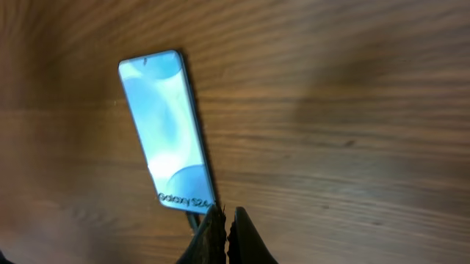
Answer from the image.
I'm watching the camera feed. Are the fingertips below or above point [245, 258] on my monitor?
above
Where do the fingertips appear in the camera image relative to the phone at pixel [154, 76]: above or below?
below
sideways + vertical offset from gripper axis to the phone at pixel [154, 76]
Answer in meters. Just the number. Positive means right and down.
-0.068, -0.029
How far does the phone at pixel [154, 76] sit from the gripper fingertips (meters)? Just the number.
0.152
